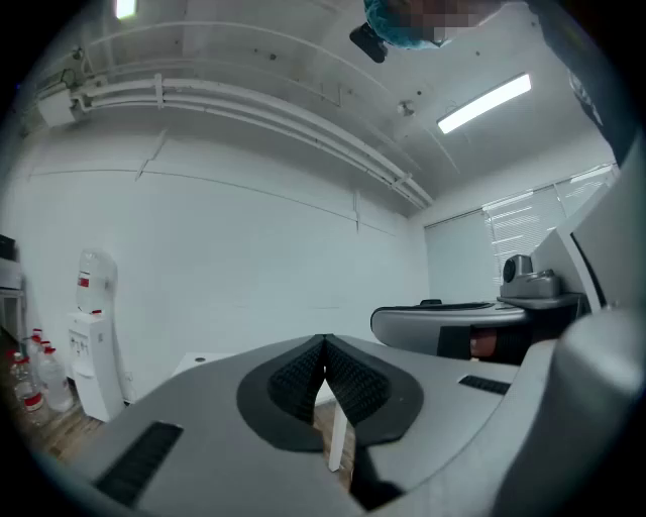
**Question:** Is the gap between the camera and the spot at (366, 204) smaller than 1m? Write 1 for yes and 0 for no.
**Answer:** 0

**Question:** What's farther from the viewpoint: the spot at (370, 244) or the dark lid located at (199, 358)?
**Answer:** The more distant is the spot at (370, 244).

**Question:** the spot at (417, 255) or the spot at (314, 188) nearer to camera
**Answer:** The spot at (314, 188) is closer to the camera.

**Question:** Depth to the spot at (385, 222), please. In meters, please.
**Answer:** It's 2.18m away.

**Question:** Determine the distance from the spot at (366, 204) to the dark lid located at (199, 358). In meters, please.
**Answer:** Just about 2.37m.

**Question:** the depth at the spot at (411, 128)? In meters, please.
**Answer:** 1.74m, roughly.

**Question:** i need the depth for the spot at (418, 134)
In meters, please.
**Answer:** It's roughly 1.80m from the lens.

